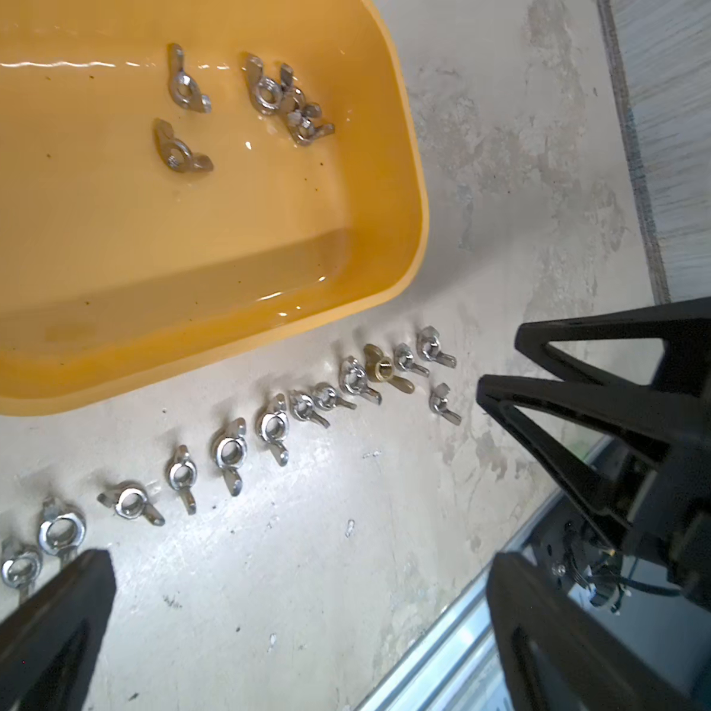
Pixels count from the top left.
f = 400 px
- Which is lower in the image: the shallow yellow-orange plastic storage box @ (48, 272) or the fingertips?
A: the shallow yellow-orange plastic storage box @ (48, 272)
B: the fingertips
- B
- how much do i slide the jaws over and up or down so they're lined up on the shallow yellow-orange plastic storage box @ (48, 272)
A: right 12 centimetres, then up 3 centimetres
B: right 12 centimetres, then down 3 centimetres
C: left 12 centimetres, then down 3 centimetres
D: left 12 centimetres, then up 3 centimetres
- D
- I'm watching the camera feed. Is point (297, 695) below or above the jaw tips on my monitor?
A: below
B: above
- A
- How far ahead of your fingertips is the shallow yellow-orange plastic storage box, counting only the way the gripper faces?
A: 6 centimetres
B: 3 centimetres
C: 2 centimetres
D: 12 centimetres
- D
